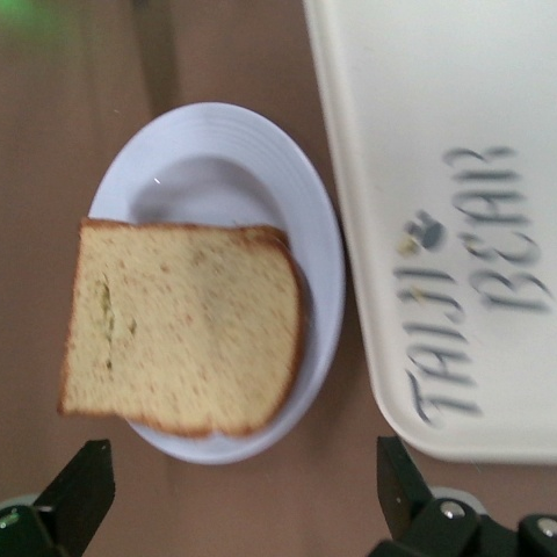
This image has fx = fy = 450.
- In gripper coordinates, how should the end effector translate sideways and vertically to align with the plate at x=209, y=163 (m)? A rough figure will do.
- left: 0.03 m and up: 0.12 m
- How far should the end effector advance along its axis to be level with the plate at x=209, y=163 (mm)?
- about 138 mm
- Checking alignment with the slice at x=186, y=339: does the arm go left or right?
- left
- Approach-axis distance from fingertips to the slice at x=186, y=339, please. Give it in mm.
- about 80 mm
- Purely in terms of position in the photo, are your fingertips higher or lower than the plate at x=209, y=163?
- lower
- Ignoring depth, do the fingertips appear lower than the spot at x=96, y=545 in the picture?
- no
